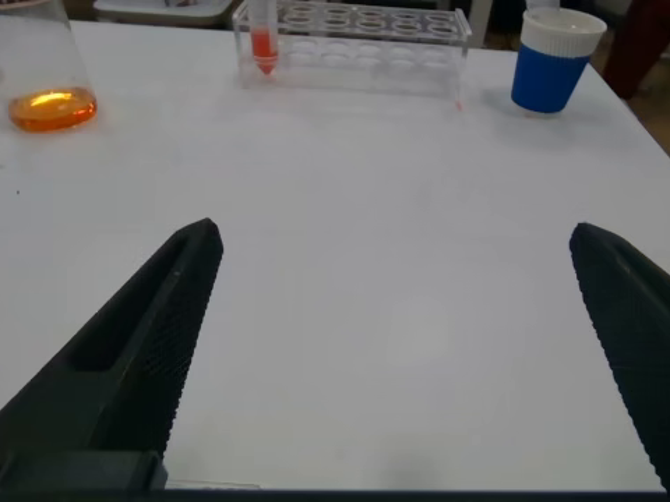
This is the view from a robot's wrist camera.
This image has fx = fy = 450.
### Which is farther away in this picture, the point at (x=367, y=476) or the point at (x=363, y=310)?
the point at (x=363, y=310)

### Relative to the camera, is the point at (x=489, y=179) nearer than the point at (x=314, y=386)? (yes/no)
no

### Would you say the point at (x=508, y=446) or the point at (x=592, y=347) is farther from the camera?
the point at (x=592, y=347)

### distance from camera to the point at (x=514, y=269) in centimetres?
31.2 cm

